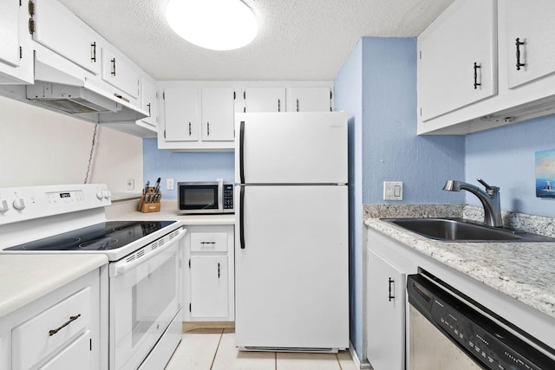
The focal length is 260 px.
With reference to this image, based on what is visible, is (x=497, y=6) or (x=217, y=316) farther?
(x=217, y=316)

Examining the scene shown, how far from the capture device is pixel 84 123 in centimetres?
193

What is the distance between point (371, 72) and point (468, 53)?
0.54 metres

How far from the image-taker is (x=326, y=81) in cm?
238

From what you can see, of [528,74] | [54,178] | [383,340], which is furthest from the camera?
[54,178]

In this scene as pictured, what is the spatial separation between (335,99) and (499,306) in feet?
6.52

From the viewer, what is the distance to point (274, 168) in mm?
1769

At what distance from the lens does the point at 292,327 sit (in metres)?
1.77

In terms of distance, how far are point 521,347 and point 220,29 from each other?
1.74 m

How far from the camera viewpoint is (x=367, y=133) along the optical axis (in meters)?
1.67

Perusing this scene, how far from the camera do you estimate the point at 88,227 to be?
5.69 ft

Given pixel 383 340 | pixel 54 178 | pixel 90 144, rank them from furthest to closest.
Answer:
pixel 90 144
pixel 54 178
pixel 383 340

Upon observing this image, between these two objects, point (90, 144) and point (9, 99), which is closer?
point (9, 99)

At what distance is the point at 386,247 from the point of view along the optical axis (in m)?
1.38

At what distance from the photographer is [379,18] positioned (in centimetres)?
148

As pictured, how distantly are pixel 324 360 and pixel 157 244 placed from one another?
4.46ft

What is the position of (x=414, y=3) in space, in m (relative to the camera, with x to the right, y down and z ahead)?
(0.72, -0.96, 1.36)

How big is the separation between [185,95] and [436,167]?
2142mm

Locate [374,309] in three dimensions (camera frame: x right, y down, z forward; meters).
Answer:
(0.56, 0.73, 1.50)

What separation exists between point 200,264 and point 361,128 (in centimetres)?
157

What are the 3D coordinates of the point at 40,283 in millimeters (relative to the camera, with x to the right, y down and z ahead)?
(-737, 307, 802)

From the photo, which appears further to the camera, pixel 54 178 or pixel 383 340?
pixel 54 178

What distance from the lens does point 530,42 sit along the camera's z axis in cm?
94
